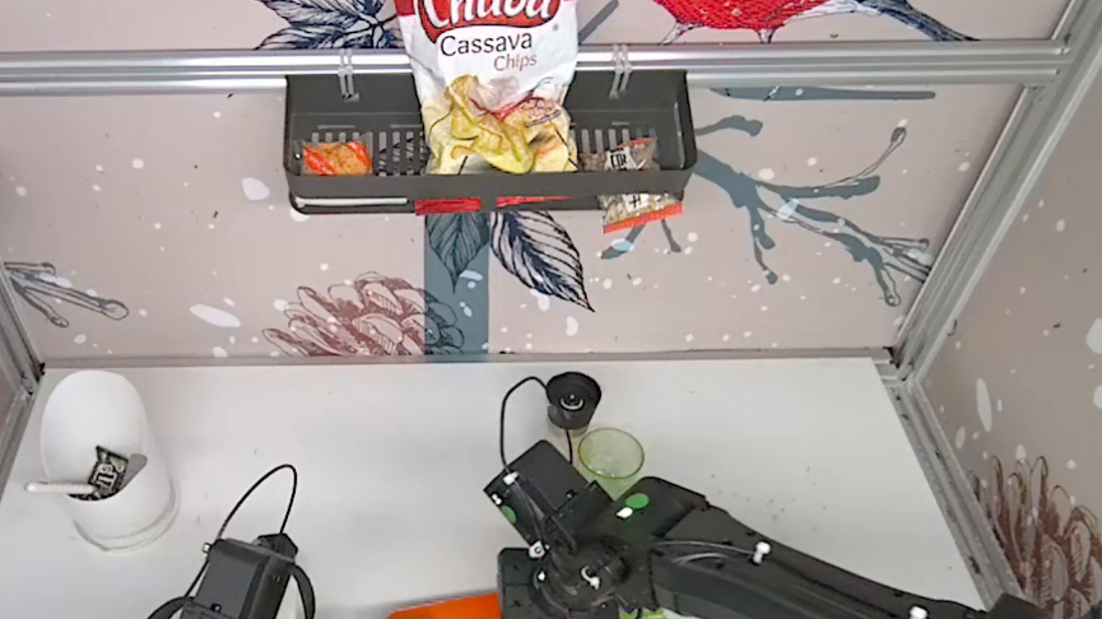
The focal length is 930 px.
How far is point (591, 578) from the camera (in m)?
0.630
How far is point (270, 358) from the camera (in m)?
1.268
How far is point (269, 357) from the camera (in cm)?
126.9
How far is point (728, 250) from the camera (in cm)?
118.1
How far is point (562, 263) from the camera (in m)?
1.185
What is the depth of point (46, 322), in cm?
122.5
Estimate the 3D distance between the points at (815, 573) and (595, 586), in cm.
14.3
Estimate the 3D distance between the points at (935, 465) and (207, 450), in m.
0.899
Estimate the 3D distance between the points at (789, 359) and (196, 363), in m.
0.780
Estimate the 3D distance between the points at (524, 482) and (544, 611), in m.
0.138
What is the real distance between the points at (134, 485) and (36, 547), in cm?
18.0
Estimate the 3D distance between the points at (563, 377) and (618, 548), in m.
0.446
